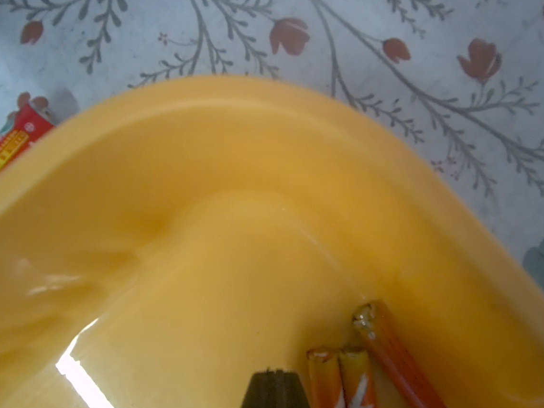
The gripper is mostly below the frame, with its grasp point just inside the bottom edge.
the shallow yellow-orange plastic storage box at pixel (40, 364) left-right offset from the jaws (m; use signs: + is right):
-0.082
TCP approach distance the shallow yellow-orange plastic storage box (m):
0.014
